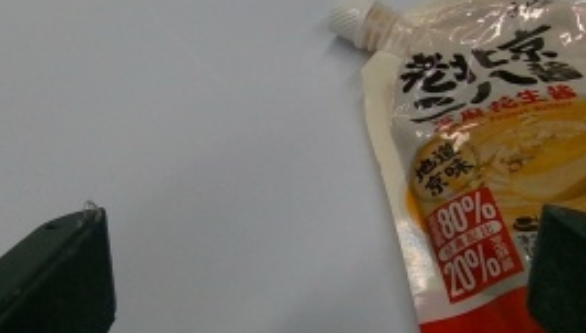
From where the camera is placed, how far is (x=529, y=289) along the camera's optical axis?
0.304ft

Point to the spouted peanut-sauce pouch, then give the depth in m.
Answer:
(509,177), 0.146 m

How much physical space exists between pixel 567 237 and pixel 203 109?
0.155 meters

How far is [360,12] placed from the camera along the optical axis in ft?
0.677

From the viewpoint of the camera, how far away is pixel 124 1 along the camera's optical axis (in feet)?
0.864

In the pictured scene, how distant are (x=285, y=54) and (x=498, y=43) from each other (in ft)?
0.292

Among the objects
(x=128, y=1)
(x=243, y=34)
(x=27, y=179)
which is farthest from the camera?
(x=128, y=1)

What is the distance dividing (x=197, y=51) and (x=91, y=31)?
0.065m

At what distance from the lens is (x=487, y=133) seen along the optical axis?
160 mm

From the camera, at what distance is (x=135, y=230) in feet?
0.574

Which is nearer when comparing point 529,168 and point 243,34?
point 529,168

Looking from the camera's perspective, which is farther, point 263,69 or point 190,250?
point 263,69

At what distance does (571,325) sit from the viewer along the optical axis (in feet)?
0.271

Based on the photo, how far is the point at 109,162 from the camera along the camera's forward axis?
0.645ft

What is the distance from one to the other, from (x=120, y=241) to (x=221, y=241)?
0.039 metres

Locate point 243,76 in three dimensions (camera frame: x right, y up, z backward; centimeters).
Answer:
(-2.3, 4.0, -21.7)

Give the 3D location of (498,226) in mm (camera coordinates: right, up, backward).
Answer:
(58, -17, -137)

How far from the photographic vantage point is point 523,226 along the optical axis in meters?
0.134
